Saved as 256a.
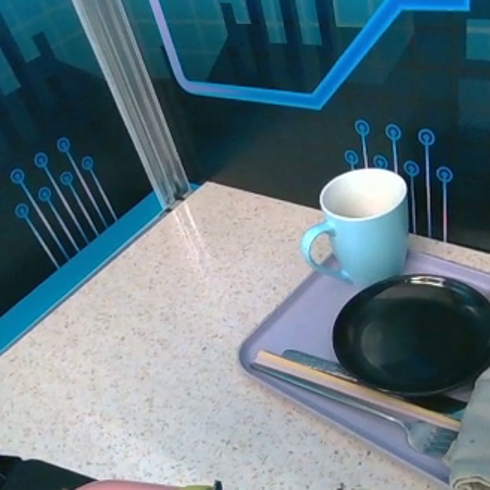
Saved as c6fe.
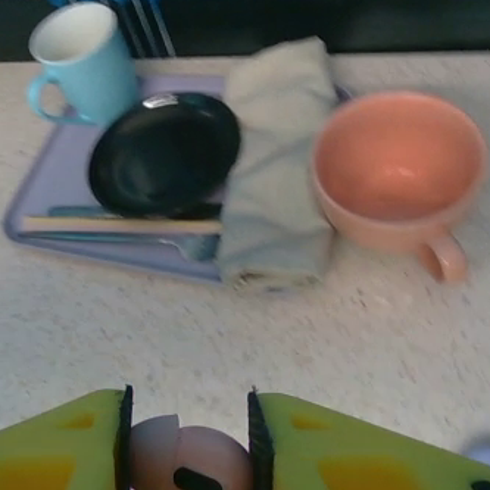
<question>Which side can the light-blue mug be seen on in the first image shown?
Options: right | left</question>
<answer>right</answer>
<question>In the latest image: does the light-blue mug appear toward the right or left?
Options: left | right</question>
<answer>left</answer>
